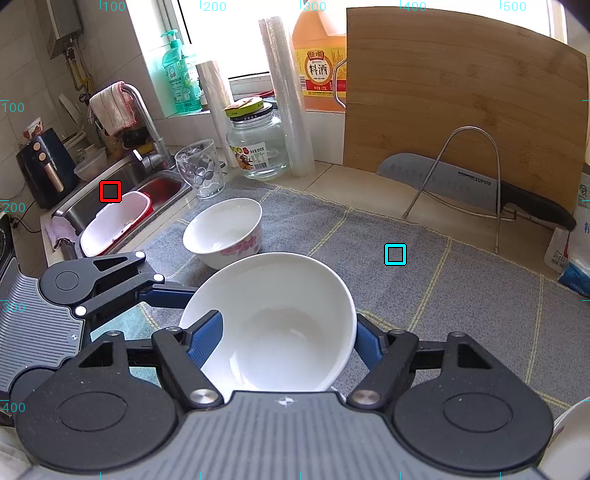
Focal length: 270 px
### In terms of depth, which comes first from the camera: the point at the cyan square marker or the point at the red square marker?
The point at the cyan square marker.

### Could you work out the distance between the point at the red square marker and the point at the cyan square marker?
1003 millimeters.

